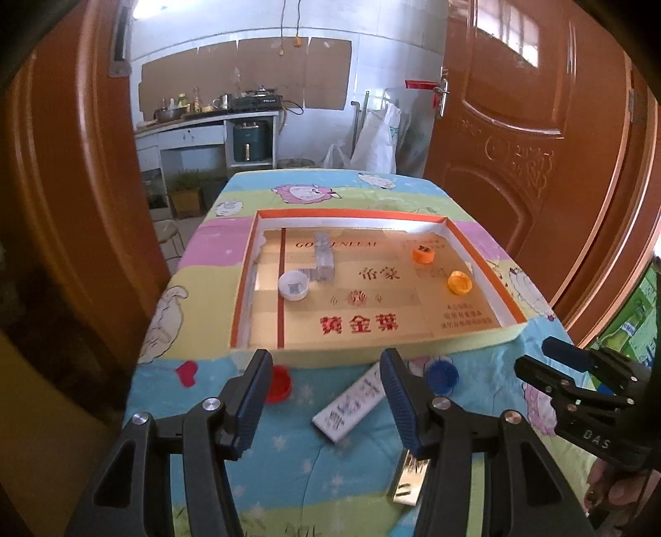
the red cap near (278, 384) observed depth: 183 millimetres
measured depth of the shallow orange-rimmed tray near (351, 213): 352 millimetres
real distance the shallow orange-rimmed tray near (351, 213) to the gold box near (407, 481): 327 millimetres
range to the white cap near (293, 285): 248 millimetres
lens-to-blue cap near (443, 375) distance: 193 millimetres
which nearer the kitchen counter near (207, 120) vs the white box near (351, 403): the white box
